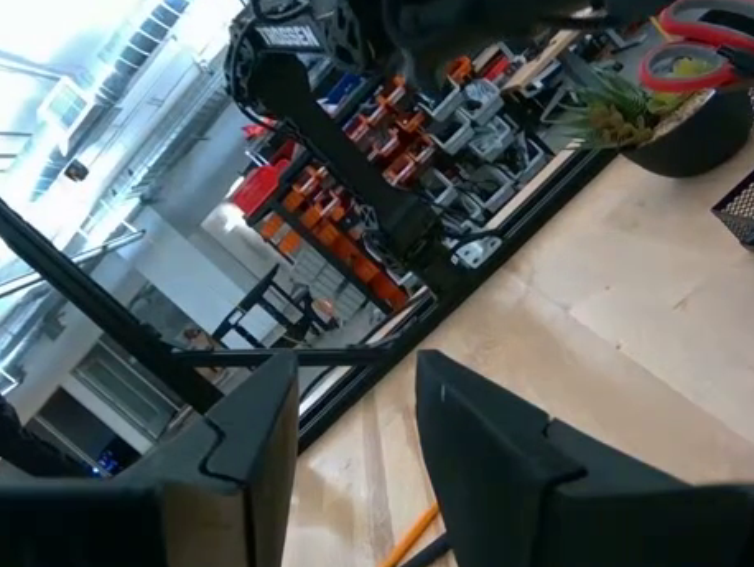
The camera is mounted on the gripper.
tcp to the red-handled scissors along the approach axis, how far
In inches, please. Answer: about 10.8 inches
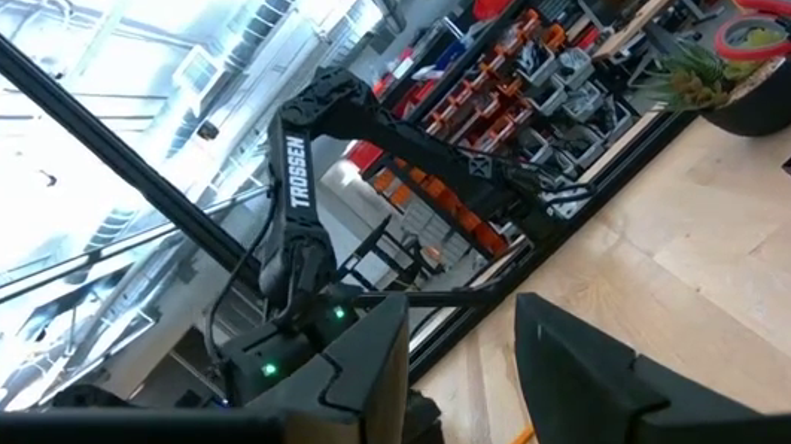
tcp to the red-handled scissors along the approach axis, how far
In inches, please. Answer: about 10.8 inches
